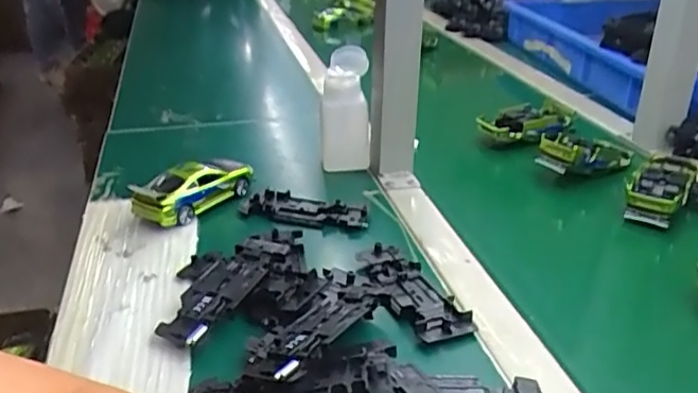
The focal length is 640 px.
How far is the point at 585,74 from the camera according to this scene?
102.0 cm

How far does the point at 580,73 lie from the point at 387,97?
33.0 centimetres

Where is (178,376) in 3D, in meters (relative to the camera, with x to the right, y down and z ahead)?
(-0.113, 0.120, 0.425)

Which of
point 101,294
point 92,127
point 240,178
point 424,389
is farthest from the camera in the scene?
point 92,127

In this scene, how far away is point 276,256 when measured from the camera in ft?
1.71

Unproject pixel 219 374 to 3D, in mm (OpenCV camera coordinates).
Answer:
(-86, 118, 425)

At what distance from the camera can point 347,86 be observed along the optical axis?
72.8cm

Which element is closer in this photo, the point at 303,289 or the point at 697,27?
the point at 303,289

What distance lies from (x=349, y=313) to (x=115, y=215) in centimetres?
31.1

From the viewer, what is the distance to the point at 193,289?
495 millimetres

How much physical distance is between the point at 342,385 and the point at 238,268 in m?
0.17

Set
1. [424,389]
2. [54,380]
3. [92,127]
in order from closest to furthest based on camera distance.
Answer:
[54,380]
[424,389]
[92,127]

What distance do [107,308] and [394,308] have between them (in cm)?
22.2

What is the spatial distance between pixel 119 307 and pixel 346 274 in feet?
0.58

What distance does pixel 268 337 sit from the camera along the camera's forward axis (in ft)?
1.47

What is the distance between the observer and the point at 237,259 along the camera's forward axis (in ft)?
1.73

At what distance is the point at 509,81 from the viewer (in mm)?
1273

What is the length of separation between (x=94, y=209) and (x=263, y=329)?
27.0 cm

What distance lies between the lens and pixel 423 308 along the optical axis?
19.20 inches

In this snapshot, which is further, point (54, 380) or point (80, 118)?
point (80, 118)

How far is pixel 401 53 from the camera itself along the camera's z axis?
781 mm

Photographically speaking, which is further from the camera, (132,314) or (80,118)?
(80,118)

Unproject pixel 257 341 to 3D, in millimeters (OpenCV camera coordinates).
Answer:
(-64, 101, 447)
